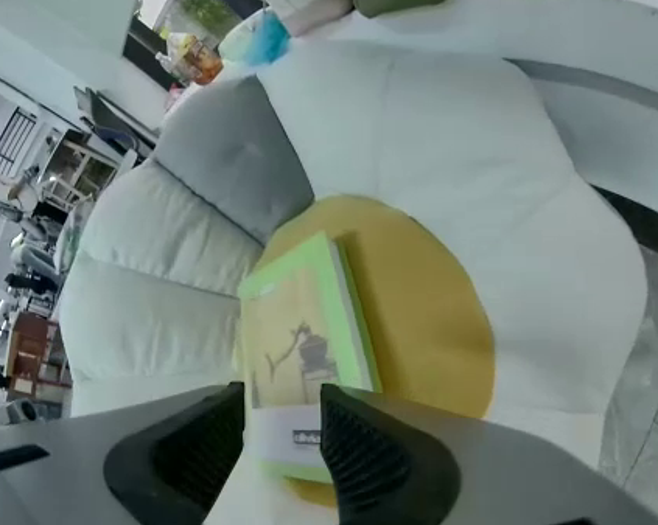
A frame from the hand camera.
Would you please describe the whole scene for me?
A gripper with two black jaws is reaching towards a green-edged book that rests on a round yellow cushion or mat. These sit on a padded white seat with a grey section. A cluttered room with wooden furniture is visible in the background on the left.

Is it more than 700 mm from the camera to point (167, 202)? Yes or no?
no

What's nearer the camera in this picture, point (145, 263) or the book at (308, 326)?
book at (308, 326)

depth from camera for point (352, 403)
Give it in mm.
88

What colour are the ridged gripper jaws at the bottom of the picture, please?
They are black.

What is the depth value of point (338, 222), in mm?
317

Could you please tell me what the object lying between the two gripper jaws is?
It is a book with an illustrated cover.

